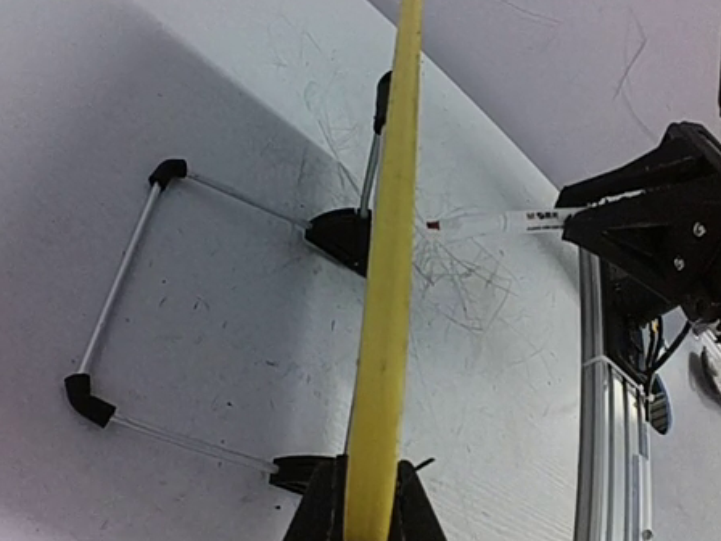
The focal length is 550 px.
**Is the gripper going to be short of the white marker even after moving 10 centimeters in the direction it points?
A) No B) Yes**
B

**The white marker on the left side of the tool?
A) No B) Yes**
A

